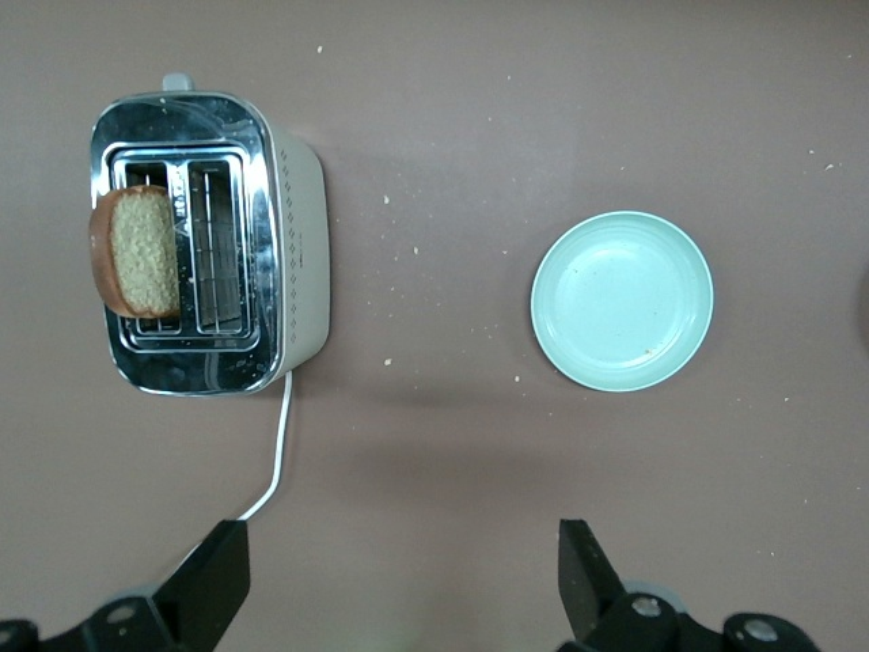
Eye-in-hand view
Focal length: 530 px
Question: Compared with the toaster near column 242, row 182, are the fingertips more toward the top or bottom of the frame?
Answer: The fingertips are nearer the bottom of the frame than the toaster near column 242, row 182.

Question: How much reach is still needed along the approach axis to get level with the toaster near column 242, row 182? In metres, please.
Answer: It's 0.264 m.

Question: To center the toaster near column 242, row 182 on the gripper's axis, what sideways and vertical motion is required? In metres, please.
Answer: The sideways and vertical offset from the gripper's axis to the toaster near column 242, row 182 is 0.145 m to the left and 0.157 m up.

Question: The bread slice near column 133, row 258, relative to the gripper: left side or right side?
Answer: Left, I think.

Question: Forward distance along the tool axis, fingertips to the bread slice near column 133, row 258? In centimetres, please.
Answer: About 24.6 cm, forward only.

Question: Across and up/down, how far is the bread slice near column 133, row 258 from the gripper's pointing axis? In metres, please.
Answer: You'd move 0.224 m to the left and 0.097 m up.

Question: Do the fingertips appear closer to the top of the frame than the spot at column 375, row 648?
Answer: Yes.

